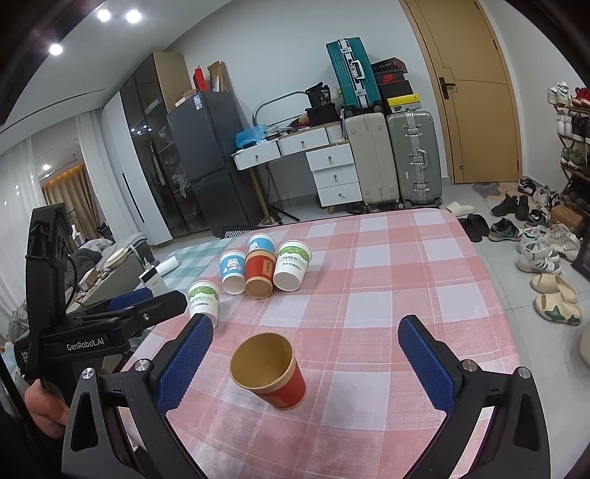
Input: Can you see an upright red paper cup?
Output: Yes.
